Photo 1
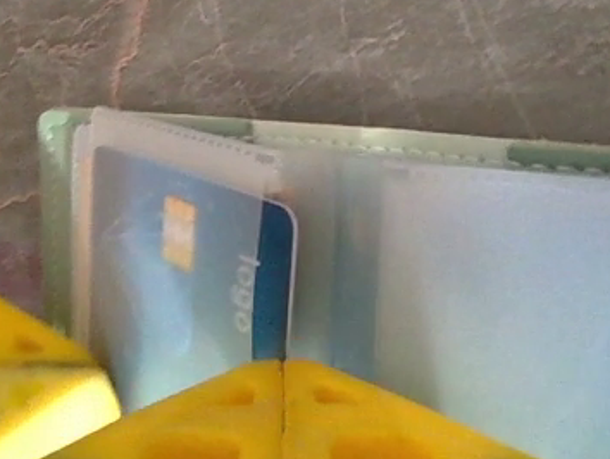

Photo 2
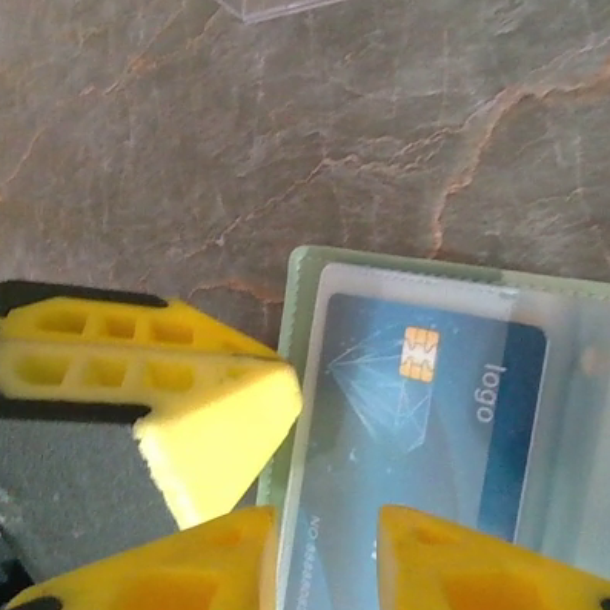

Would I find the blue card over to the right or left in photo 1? Left
